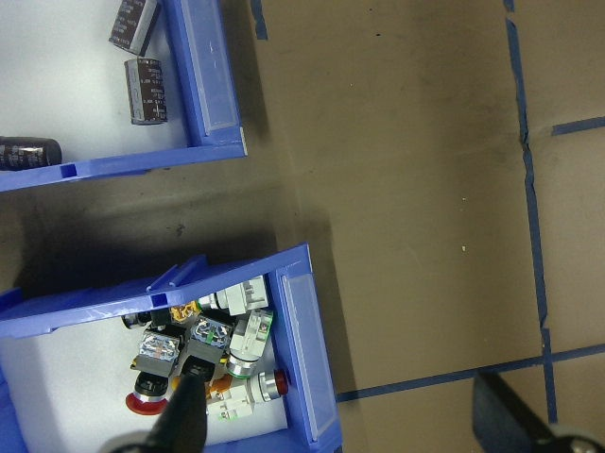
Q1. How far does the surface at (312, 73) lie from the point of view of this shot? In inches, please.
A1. 16.4

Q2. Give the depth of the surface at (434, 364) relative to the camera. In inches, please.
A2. 18.2

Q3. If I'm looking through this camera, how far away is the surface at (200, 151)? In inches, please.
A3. 13.3

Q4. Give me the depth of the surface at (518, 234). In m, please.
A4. 0.445

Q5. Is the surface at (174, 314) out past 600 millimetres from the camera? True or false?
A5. False

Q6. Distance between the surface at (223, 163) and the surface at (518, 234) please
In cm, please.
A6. 30.5

